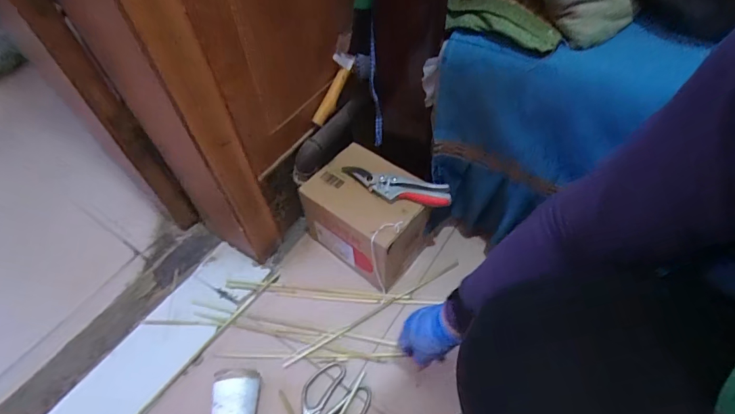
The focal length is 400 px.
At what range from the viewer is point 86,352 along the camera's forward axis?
71.0 centimetres

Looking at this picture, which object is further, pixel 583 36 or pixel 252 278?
pixel 252 278

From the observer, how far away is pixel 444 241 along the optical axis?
0.820 m

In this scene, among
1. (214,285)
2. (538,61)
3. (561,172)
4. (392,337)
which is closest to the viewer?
(538,61)

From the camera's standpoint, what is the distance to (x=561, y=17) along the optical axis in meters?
0.486

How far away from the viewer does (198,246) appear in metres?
0.848

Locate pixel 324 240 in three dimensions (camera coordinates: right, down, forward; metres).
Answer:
(-0.084, 0.066, 0.793)

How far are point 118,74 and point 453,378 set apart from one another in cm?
64.8

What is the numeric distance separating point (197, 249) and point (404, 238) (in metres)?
0.452

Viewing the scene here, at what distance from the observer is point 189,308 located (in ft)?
2.506

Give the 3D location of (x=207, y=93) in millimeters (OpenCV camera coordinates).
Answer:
(-211, -150, 534)

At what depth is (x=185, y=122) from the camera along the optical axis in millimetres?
532

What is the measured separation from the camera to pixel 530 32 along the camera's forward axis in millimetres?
495

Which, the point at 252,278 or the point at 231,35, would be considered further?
the point at 252,278

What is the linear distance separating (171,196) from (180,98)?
1.140 feet

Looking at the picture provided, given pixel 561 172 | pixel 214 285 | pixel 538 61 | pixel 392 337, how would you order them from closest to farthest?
1. pixel 538 61
2. pixel 561 172
3. pixel 392 337
4. pixel 214 285

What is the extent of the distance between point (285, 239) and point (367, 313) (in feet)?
0.792

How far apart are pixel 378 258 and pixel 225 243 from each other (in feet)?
1.196

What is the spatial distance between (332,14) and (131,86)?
428mm

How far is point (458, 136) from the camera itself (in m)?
0.622

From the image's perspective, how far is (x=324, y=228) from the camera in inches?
29.71

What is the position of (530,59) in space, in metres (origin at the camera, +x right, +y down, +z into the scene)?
(0.199, -0.180, 0.489)

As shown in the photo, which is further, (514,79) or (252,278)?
(252,278)
